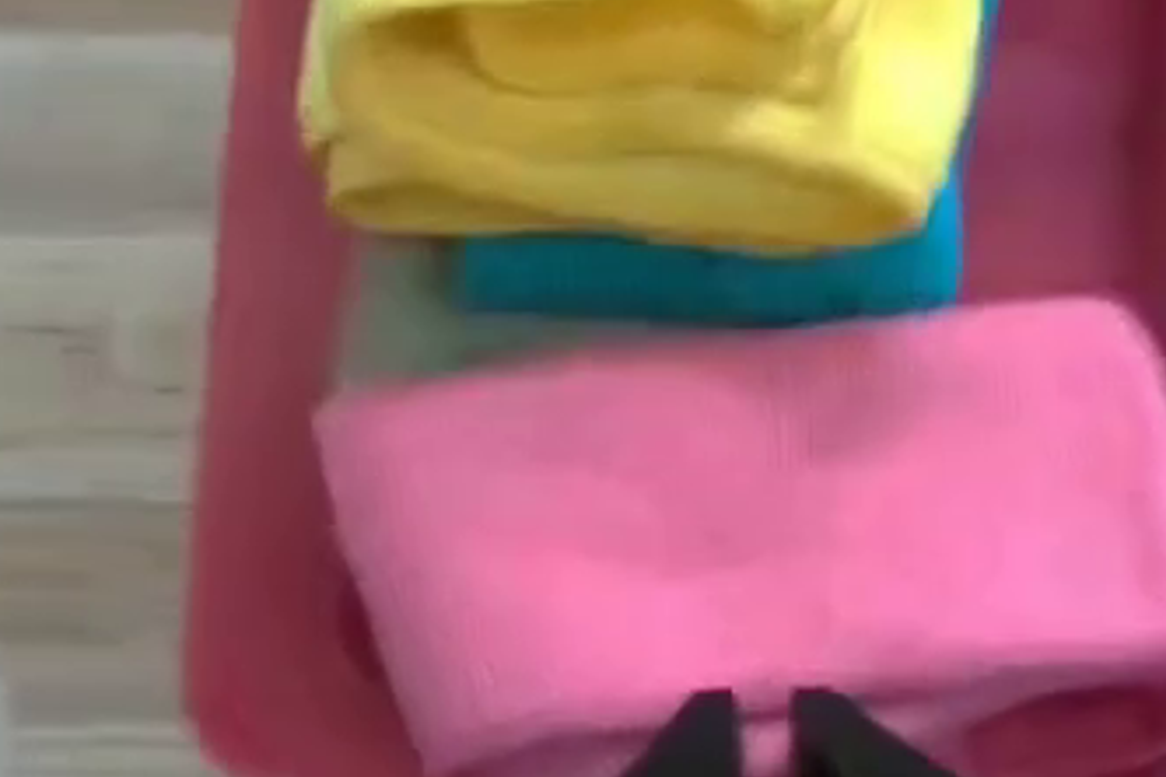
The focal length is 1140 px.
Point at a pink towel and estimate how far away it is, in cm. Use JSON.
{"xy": [863, 505], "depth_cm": 18.4}
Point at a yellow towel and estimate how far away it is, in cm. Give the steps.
Pixel: (660, 71)
Endpoints: (306, 80), (971, 80)
Apparent size = 971 - 306 = 665 px
True size ~ 10.2 cm
Depth = focal length * true size / apparent size = 1140 * 10.2 / 665 = 17.5 cm
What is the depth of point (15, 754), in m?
0.244
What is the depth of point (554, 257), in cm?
20.2
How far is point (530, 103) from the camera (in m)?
0.174
